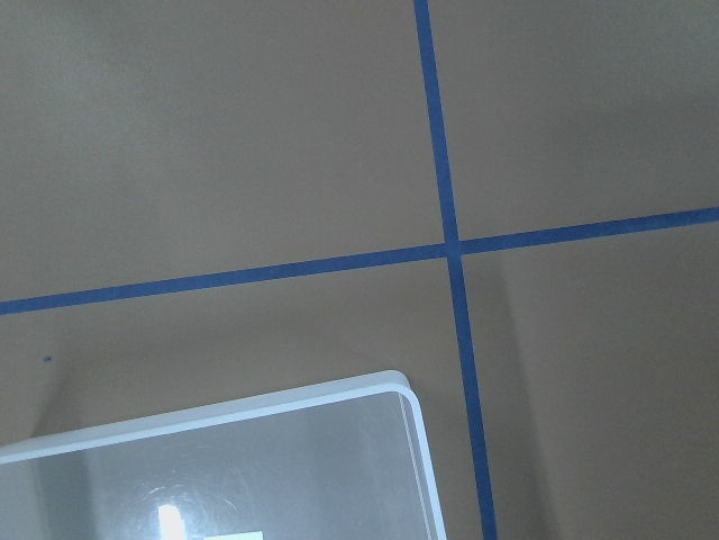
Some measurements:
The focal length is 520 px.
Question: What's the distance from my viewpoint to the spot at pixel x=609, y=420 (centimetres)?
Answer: 36 centimetres from the camera.

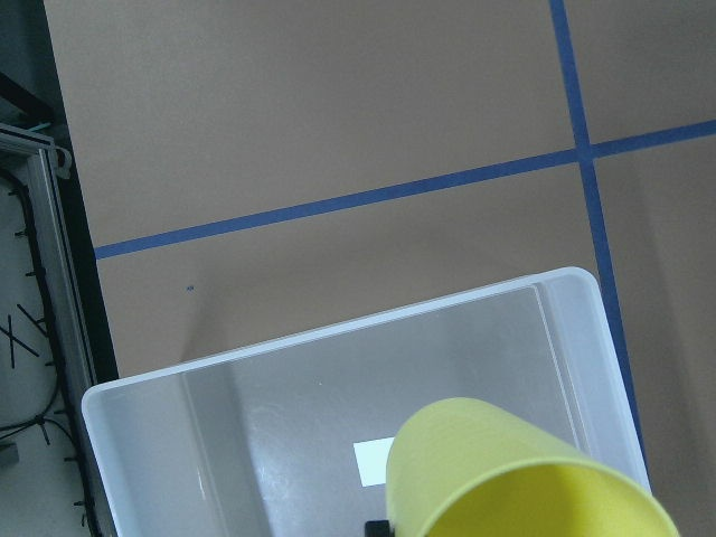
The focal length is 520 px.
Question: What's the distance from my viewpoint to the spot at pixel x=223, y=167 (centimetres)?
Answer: 41 centimetres from the camera.

